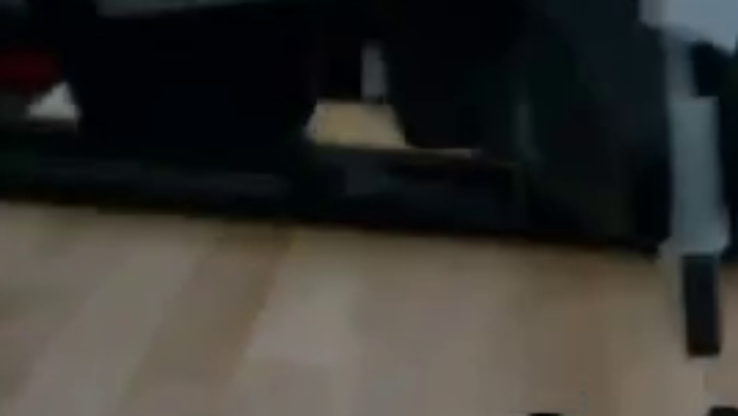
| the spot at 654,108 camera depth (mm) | 103 |
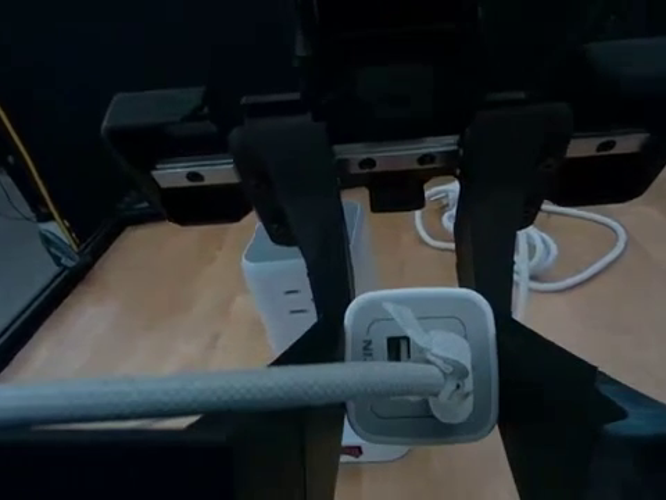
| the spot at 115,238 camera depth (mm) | 631 |
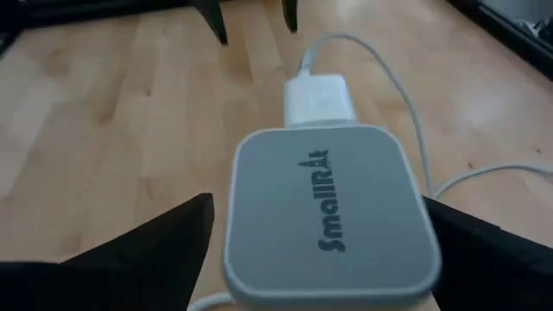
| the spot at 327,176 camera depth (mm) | 84 |
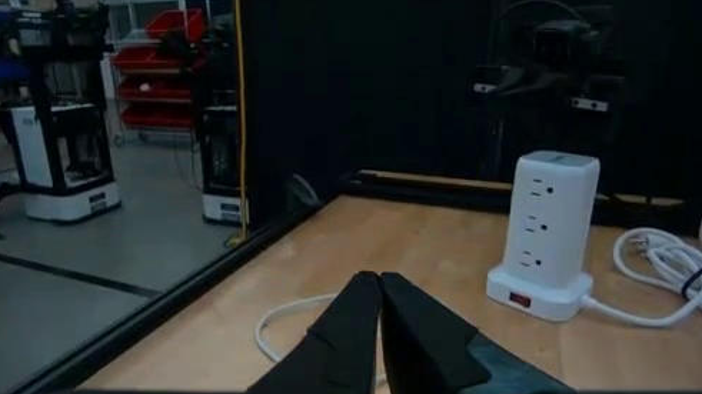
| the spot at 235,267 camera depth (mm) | 531 |
